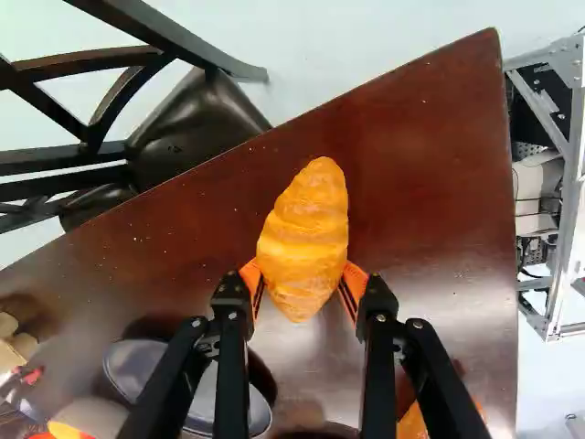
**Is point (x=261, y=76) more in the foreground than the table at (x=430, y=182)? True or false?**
False

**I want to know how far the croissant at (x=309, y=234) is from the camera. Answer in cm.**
13.7 centimetres

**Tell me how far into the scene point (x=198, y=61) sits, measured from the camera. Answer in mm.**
394 millimetres

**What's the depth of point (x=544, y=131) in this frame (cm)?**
40.8 centimetres

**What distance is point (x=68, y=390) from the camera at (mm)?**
421 millimetres

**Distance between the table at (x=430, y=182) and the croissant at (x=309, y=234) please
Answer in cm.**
8.8 centimetres

